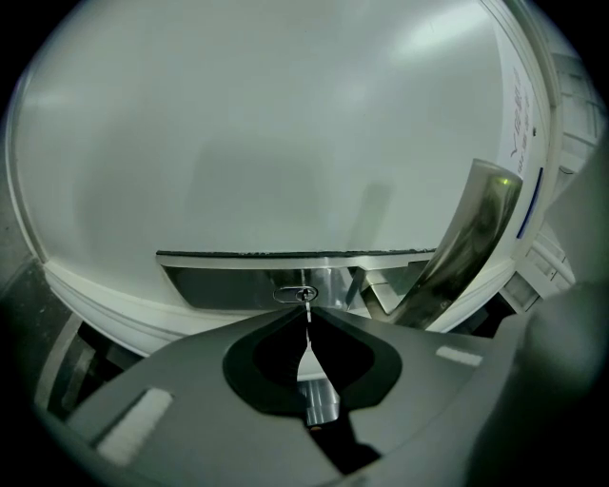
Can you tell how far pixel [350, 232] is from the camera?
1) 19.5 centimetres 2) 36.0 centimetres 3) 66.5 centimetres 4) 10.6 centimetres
4
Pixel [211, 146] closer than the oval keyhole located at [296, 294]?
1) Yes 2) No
1
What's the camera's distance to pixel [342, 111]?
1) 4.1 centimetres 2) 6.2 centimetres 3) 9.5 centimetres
2
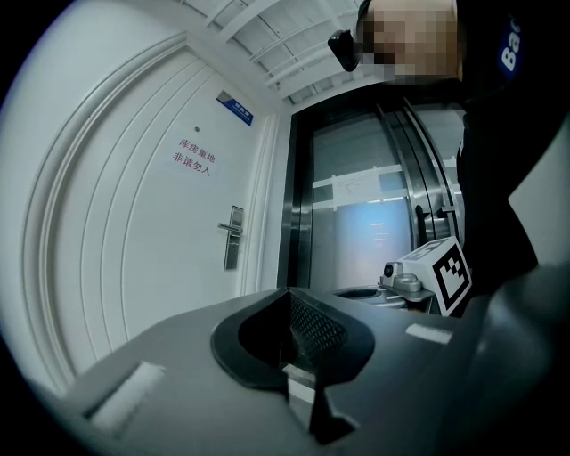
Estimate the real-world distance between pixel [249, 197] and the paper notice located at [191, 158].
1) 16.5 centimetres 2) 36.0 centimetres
2
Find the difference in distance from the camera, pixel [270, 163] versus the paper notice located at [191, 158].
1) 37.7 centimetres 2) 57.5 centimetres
1
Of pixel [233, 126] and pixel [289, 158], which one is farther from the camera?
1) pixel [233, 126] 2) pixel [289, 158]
2
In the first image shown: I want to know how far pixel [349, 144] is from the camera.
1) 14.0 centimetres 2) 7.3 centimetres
2
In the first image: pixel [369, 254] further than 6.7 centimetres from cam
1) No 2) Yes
2
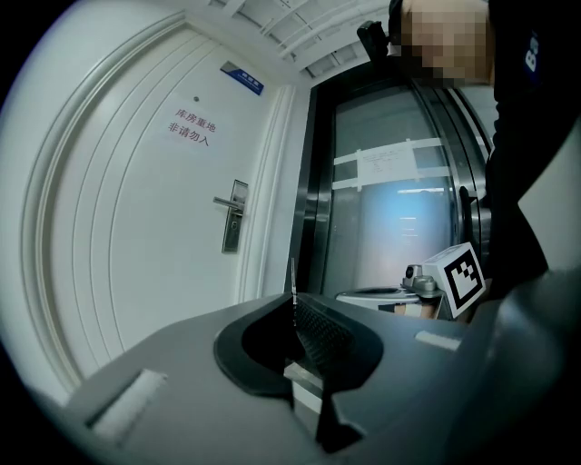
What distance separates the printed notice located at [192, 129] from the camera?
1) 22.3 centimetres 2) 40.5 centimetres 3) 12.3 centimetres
2
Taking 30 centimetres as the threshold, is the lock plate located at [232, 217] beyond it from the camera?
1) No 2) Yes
2
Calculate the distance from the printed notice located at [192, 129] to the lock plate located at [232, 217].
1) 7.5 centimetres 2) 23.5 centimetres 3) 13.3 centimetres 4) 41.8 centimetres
4
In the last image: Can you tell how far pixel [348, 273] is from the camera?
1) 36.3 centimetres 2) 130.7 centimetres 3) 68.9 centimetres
3
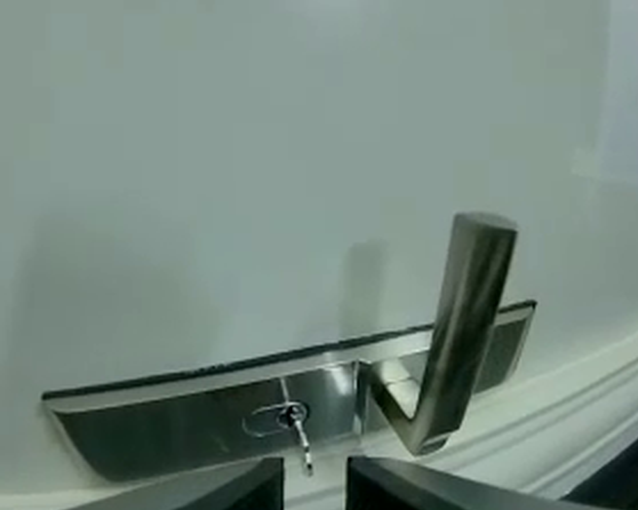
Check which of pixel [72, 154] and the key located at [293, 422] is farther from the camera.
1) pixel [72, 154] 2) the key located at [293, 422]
2
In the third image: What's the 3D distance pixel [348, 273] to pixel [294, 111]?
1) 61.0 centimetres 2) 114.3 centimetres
2
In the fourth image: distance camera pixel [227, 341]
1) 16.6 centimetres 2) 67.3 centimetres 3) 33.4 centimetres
1
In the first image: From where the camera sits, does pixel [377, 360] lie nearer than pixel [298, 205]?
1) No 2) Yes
2
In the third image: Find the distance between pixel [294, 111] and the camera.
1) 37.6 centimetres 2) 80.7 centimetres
2
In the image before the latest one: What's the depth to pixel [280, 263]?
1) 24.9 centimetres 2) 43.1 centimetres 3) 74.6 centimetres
3
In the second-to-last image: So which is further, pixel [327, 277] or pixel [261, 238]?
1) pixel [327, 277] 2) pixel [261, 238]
1
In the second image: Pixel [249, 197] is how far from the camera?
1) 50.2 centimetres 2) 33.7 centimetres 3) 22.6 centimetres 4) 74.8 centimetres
4
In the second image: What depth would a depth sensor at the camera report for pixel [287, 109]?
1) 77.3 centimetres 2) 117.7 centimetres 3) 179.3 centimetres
2
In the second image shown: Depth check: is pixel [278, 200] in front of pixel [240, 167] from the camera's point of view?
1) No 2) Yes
1
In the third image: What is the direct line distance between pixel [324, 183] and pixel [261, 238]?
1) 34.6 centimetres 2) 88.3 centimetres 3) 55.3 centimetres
3
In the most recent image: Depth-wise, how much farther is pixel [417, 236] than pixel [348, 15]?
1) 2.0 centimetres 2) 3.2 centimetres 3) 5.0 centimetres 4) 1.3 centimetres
3
